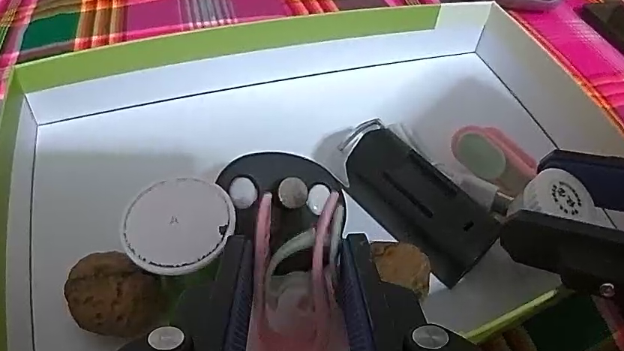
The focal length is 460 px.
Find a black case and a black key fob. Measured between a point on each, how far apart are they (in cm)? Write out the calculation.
Black case: pixel (415, 196), depth ~ 15.4 cm
Black key fob: pixel (287, 181), depth ~ 14.5 cm
Gap in the image plane ~ 4.4 cm
Depth gap = 15.4 - 14.5 = 0.9 cm
Straight-line distance = sqrt(gap in the image plane**2 + depth gap**2) = sqrt(4.4**2 + 0.9**2) = 4.5 cm
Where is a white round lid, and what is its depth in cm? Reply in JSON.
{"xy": [178, 224], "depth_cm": 12.5}
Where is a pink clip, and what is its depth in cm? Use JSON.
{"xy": [490, 151], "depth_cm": 17.0}
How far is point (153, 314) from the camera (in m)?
0.123
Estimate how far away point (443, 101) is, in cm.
22.0
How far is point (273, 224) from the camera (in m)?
0.140
